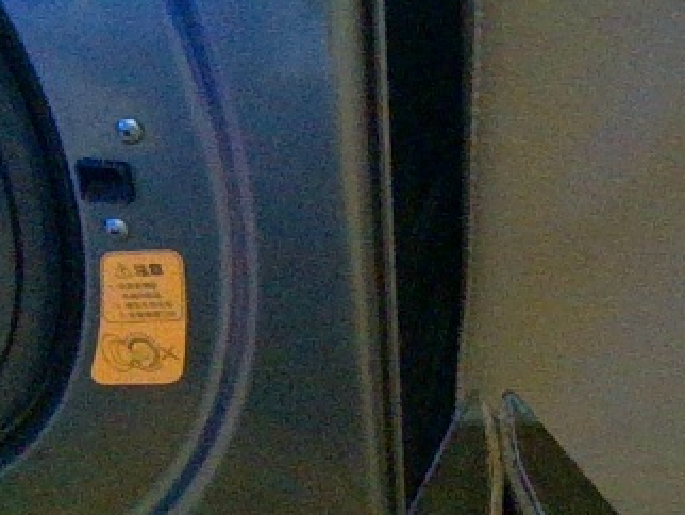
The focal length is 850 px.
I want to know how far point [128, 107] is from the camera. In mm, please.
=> 263 millimeters.
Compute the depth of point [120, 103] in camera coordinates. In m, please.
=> 0.26 meters.
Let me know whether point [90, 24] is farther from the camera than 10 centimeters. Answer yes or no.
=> Yes.
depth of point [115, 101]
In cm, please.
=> 26 centimeters.
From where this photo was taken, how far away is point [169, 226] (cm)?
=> 29 centimeters.
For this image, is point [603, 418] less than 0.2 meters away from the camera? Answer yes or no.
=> No.
